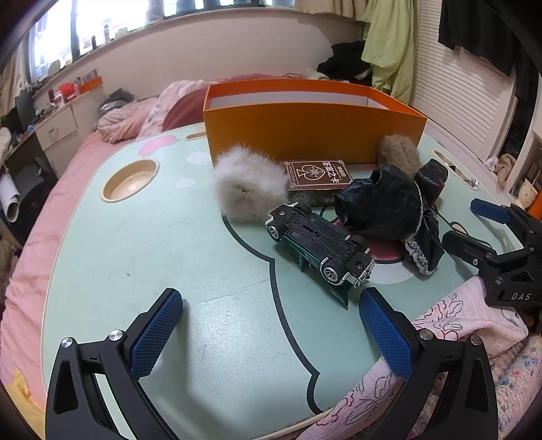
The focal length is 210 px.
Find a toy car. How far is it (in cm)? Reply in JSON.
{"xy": [334, 253], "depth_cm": 10.4}
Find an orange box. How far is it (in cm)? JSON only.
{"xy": [307, 119], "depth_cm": 15.3}
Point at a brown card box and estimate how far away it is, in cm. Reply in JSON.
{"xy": [315, 180], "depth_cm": 15.2}
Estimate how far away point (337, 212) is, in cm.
13.7
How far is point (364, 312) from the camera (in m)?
0.100
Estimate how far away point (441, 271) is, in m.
0.120
